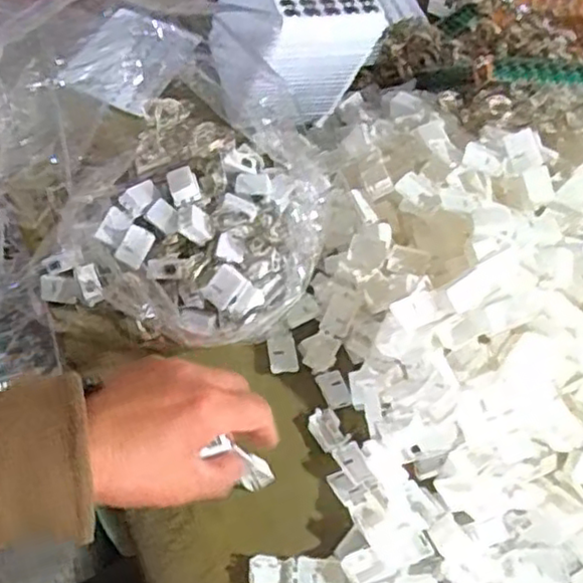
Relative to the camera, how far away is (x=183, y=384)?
356 millimetres

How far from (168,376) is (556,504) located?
238 millimetres

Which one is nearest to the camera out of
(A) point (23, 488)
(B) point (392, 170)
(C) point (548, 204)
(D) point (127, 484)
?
(A) point (23, 488)

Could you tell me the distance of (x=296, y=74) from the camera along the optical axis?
552 mm

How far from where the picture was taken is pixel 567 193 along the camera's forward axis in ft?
1.591

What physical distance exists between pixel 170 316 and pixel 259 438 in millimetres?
119

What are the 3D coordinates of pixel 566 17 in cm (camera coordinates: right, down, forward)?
(22.4, -22.8, 59.9)

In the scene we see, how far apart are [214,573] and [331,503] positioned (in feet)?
0.291

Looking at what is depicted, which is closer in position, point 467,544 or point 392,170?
point 467,544

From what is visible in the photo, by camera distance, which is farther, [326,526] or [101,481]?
[326,526]

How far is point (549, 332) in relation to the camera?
0.434m

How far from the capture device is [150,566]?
40.0 cm

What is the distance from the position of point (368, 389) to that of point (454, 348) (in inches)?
2.38

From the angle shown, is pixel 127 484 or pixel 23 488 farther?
pixel 127 484

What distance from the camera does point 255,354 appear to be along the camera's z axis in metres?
0.488

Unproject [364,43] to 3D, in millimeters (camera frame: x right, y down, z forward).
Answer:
(55, -195, 542)

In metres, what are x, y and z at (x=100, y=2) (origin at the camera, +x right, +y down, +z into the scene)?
(-0.117, -0.176, 0.397)

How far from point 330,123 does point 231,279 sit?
0.225 m

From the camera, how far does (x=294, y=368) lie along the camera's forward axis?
47.9 cm

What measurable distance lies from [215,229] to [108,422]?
164 mm

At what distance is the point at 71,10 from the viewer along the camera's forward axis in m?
0.391

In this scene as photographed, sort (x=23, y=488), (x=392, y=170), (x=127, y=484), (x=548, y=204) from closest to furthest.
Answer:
(x=23, y=488)
(x=127, y=484)
(x=548, y=204)
(x=392, y=170)

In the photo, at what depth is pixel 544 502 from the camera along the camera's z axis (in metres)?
0.420
